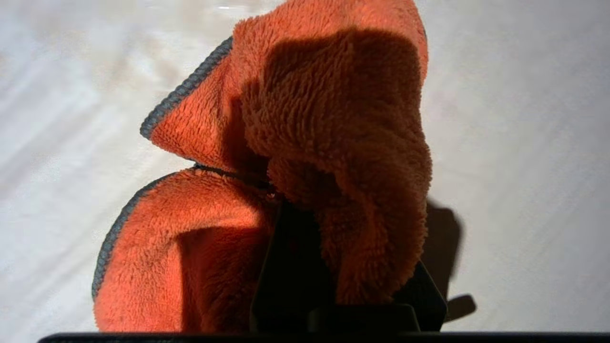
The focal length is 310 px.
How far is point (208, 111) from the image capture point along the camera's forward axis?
122mm

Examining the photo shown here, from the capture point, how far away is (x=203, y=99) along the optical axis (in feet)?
0.40
